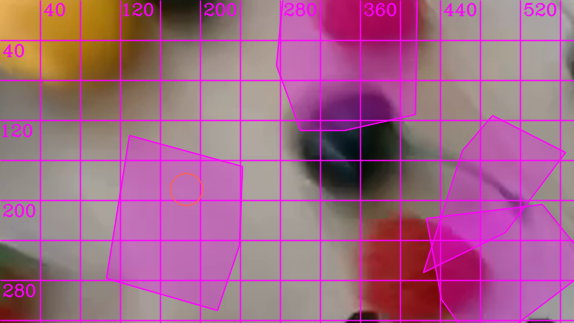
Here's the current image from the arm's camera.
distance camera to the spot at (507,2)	15.3 cm
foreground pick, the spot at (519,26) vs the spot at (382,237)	The spot at (382,237)
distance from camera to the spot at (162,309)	15.3 cm
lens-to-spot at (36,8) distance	16.6 cm
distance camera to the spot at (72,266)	16.7 cm
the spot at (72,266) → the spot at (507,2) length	12.5 cm
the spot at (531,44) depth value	14.6 cm
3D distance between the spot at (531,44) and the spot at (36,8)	11.7 cm
